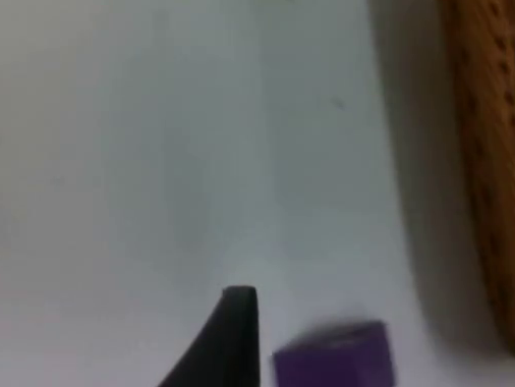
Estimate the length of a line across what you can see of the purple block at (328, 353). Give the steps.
True size ~ 5.4 cm
Opposite edges: (273, 353), (391, 353)
Apparent size = 391 - 273 = 118 px
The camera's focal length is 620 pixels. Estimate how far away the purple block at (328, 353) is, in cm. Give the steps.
Distance from the camera = focal length * true size / apparent size = 620 * 5.4 / 118 = 28.4 cm
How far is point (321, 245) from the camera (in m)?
0.293
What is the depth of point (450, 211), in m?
0.318
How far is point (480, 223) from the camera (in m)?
0.309
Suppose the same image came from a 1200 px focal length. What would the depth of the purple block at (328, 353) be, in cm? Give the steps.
Distance from the camera = focal length * true size / apparent size = 1200 * 5.4 / 118 = 54.9 cm
